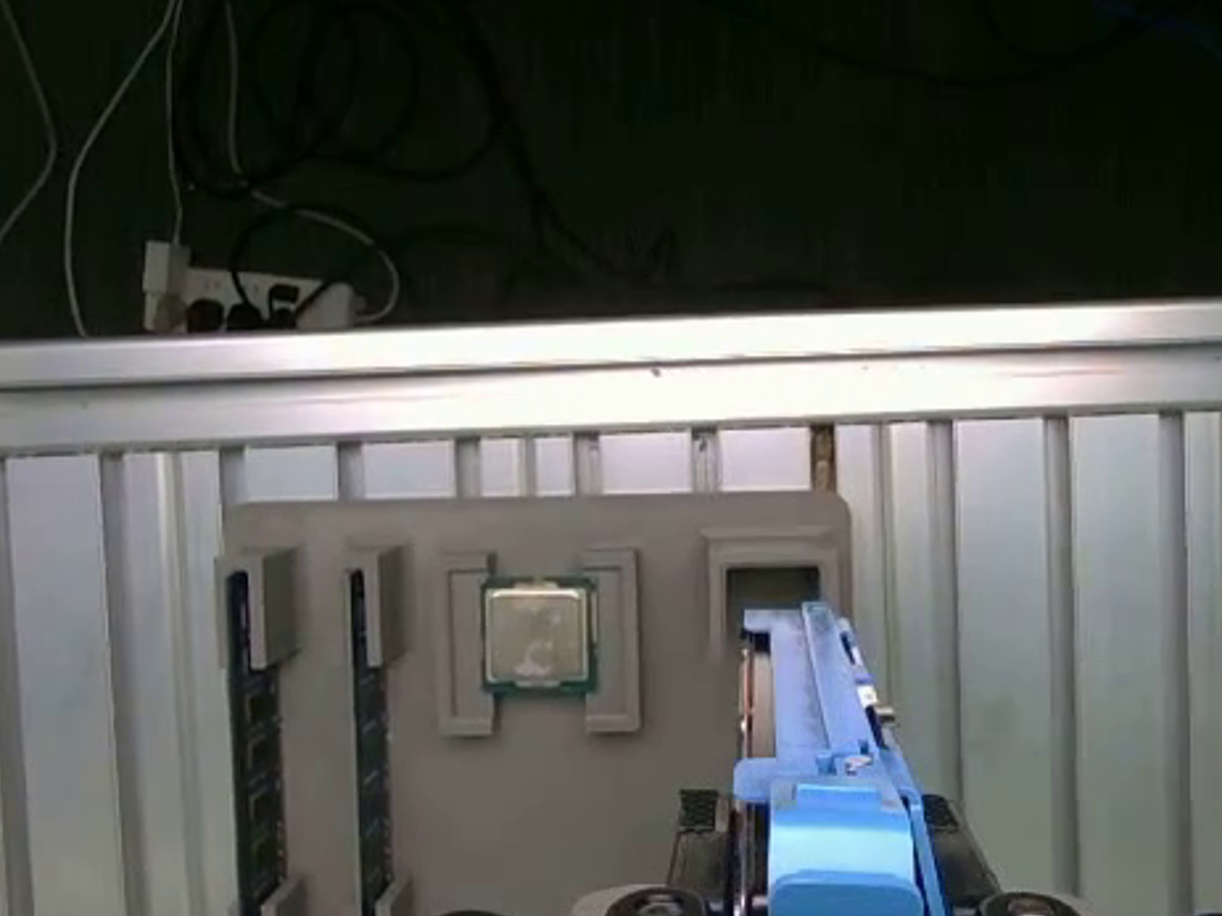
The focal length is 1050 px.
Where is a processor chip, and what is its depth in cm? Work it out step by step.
Pixel: (539, 637)
Endpoints: (539, 579), (539, 690)
Apparent size = 690 − 579 = 111 px
True size ≈ 3.6 cm
Distance from the camera = focal length × true size / apparent size = 1050 × 3.6 / 111 = 34.1 cm
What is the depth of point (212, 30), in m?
1.165
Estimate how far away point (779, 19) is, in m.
1.167
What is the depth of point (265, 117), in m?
1.167
